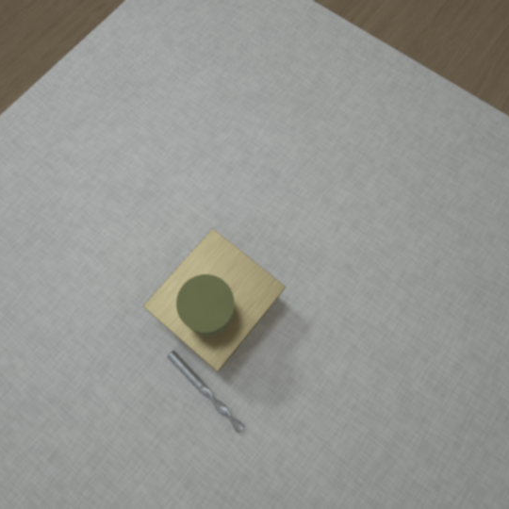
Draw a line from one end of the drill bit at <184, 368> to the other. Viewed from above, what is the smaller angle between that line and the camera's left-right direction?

approx. 44°

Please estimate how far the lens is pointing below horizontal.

approx. 74°

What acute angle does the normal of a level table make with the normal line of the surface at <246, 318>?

approx. 0°

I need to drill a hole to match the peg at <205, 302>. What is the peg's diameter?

approx. 3.7 centimetres

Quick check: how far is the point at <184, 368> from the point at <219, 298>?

approx. 10.4 centimetres

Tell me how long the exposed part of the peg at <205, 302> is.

approx. 4.5 centimetres

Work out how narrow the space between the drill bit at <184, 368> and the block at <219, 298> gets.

approx. 1.2 centimetres

